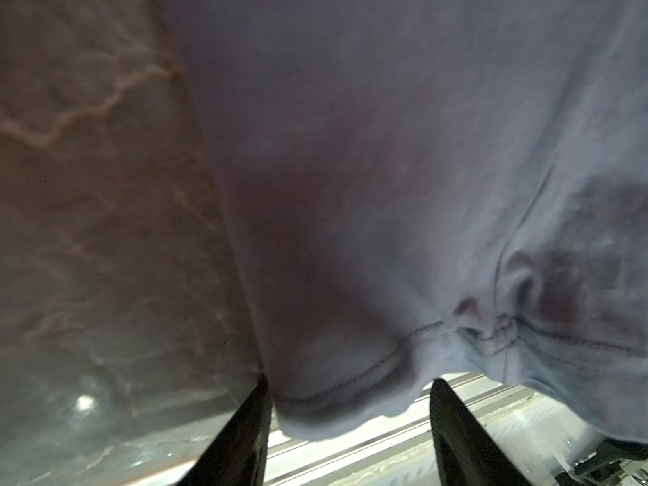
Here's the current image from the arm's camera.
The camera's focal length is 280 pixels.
need to line the fingers up with the grey cloth at (481, 160), which way, left or right?
right

how far up or down should you move the gripper, in its own frame, to line up on the grey cloth at (481, 160)? Write numbers in words.
seven centimetres up

How far does the grey cloth at (481, 160) lie from the point of view of this shot? Write numbers in words.
six centimetres

